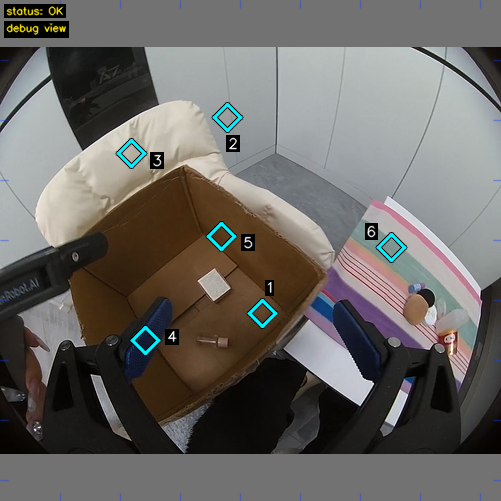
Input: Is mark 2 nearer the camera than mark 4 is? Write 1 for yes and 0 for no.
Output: 0
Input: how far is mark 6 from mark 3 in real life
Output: approx. 67.9 centimeters
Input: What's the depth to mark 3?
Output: approx. 35.7 centimeters
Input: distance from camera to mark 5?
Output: approx. 38.3 centimeters
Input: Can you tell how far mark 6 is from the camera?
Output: approx. 39.6 centimeters
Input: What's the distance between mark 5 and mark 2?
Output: approx. 83.9 centimeters
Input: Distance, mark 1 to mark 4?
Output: approx. 32.9 centimeters
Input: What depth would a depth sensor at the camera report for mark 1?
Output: approx. 38.0 centimeters
